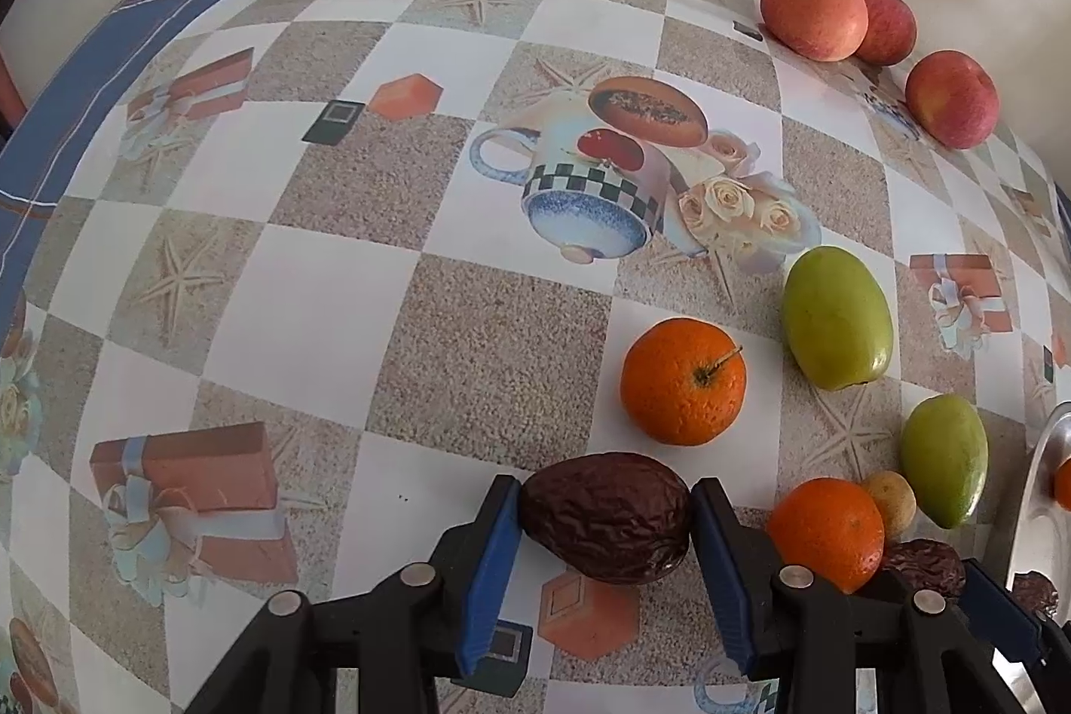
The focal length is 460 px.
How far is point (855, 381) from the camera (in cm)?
14.0
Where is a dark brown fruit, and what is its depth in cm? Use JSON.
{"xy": [612, 516], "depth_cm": 10.4}
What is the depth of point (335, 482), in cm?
11.7
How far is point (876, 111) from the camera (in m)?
0.23
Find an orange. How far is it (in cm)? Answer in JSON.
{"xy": [683, 373], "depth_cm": 12.0}
